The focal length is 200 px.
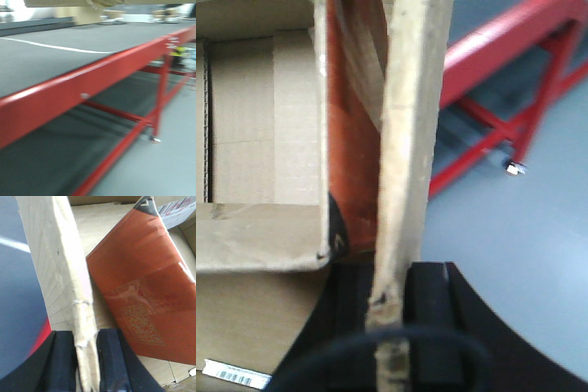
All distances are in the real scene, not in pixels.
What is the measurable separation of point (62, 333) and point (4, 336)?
458mm

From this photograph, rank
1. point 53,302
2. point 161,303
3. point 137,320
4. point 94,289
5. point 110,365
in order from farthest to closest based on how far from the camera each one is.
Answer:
point 94,289 → point 137,320 → point 161,303 → point 53,302 → point 110,365

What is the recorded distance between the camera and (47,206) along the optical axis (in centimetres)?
9.9

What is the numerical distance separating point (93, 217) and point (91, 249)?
0.058 m

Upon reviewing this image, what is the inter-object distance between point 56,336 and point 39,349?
0.012 m

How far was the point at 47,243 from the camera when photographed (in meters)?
0.115

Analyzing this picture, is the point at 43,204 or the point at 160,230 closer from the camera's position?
the point at 43,204

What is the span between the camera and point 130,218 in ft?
0.538

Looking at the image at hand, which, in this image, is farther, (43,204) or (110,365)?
(43,204)

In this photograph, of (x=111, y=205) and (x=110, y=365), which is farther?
(x=111, y=205)

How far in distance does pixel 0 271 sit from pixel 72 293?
1.844ft

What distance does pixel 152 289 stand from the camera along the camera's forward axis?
0.619 ft

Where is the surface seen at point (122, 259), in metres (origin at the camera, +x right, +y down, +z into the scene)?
(0.024, -0.035, 0.205)

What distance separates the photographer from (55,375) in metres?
0.075

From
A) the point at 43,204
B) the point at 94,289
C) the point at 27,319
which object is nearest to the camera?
the point at 43,204

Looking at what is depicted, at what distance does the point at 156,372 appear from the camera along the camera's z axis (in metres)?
0.310

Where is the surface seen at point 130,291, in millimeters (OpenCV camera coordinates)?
(35, -3, 227)

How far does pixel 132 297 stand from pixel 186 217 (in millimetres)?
181

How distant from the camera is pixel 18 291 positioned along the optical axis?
566 mm

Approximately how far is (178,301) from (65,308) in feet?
0.342

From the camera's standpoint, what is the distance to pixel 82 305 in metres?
0.093

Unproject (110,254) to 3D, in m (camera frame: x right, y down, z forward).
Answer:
(0.013, -0.044, 0.221)

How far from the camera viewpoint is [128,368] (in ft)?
0.255
